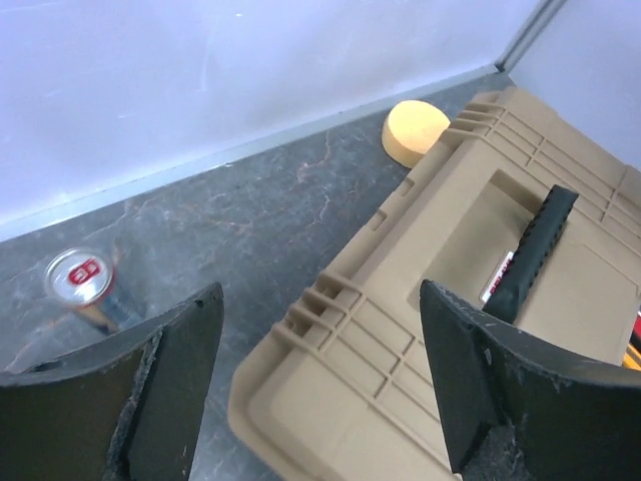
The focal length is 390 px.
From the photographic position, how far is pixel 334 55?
1.740 feet

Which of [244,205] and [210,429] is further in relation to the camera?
[244,205]

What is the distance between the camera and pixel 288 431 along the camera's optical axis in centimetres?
23.4

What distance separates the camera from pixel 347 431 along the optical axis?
240 mm

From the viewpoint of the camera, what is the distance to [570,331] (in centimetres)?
30.7

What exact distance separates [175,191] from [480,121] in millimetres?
380

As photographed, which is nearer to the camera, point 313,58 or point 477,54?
point 313,58

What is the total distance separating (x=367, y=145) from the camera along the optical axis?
62.1 centimetres

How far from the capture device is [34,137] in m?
0.394

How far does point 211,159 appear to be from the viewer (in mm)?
551

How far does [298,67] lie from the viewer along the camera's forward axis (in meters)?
0.514

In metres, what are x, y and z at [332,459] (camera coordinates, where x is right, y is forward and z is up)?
(0.003, 0.232, -0.129)

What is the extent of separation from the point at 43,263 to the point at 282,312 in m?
0.282

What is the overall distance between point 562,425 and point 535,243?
0.796 ft

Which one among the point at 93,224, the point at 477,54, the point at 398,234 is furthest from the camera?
the point at 477,54

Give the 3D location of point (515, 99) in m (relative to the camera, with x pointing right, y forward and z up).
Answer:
(0.195, 0.402, 0.147)
